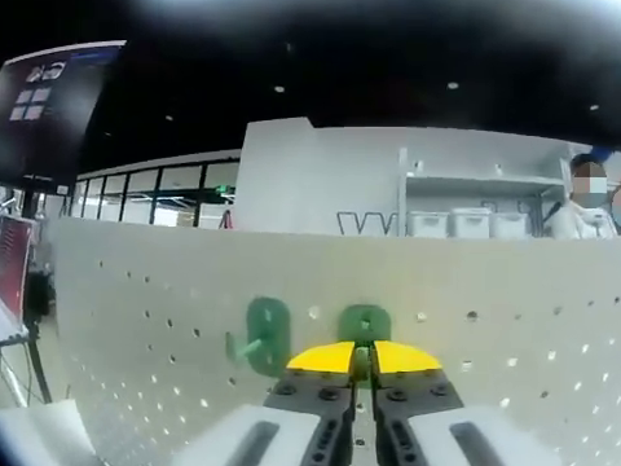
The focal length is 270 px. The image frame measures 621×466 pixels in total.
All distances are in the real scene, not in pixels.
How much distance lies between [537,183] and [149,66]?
392.5 cm

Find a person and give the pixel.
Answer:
[584,206]

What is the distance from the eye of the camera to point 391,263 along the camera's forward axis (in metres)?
0.122

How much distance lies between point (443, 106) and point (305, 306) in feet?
9.211

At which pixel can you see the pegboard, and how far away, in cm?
[551,322], 9.3 cm

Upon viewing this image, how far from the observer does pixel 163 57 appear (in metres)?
2.042

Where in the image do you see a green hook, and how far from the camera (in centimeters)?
(365,322), 12.1 centimeters

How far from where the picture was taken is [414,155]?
2.548 m

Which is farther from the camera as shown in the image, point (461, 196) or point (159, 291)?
point (461, 196)

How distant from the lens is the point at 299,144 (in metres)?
2.849

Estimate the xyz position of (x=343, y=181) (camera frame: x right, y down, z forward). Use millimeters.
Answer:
(329, -516, 2717)

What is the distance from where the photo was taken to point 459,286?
0.366ft

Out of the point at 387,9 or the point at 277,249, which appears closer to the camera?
the point at 277,249

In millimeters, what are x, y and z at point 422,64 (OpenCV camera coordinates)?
(898, -1436, 1852)

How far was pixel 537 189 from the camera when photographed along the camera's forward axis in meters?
1.808

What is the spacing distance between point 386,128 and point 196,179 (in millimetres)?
2915

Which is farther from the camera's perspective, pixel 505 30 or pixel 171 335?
pixel 505 30

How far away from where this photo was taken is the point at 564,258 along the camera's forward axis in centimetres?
9.5

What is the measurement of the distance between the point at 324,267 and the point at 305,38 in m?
2.322

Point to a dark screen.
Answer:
[42,109]

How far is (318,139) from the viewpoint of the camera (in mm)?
2859
